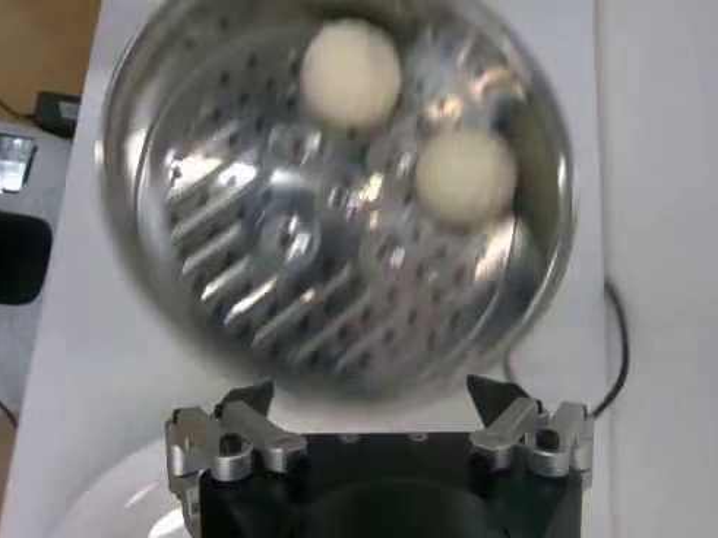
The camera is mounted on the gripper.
The straight-line distance between the point at (146, 285) and the steamer @ (171, 293) is 50 mm.
As for the steamer @ (171, 293) and the point at (133, 442), the farther away is the point at (133, 442).
Taking depth into account, the point at (242, 38) and the point at (316, 130) are 85 mm apart.
